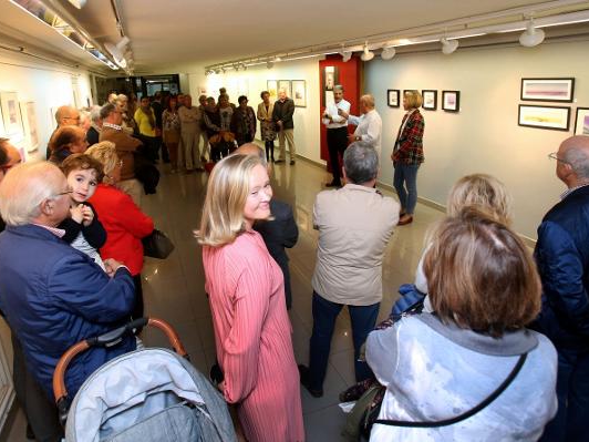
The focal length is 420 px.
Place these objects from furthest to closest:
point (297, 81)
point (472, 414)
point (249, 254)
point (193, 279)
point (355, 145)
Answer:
point (297, 81) > point (193, 279) > point (355, 145) > point (249, 254) > point (472, 414)

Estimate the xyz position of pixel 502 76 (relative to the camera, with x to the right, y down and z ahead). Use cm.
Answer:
(248, -172, 506)

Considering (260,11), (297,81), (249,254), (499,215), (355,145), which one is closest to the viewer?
(249,254)

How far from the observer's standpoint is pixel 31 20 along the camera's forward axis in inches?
120

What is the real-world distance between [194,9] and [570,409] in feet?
11.0

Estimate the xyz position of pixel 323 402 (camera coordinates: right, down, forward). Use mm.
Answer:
(185, 1150, 2648)

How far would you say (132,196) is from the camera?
14.7ft

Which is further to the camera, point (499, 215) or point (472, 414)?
point (499, 215)

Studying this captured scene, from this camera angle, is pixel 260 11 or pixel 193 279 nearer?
pixel 260 11

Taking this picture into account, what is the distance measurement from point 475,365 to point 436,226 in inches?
17.4

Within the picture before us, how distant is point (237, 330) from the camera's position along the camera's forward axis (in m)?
1.40

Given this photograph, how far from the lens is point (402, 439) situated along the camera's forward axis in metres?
1.11

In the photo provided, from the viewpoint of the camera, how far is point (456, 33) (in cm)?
436

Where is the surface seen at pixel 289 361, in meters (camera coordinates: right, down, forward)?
(-0.02, 0.55, 1.65)

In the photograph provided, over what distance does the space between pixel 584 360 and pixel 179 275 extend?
363 cm

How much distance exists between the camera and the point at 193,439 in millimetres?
1235

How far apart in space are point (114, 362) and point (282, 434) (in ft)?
2.47

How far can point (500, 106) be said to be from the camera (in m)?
5.16

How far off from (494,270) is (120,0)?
2.78m

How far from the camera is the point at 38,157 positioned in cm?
463

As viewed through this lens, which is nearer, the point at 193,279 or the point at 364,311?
the point at 364,311

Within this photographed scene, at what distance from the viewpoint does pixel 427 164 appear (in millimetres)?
6690

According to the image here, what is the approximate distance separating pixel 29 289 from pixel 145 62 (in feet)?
33.4
